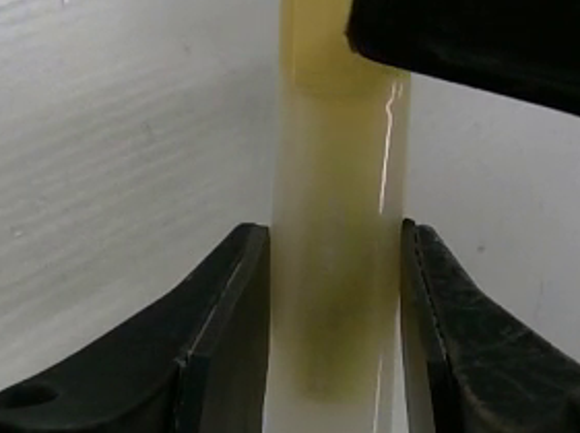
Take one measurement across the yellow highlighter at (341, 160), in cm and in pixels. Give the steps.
Physical span ≈ 2.2 cm
Opposite edges: (279, 157), (403, 164)
Span in the image = √((403 − 279)² + (164 − 157)²) = 124 px
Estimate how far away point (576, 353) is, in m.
0.303
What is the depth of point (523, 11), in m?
0.100
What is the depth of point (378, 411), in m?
0.147
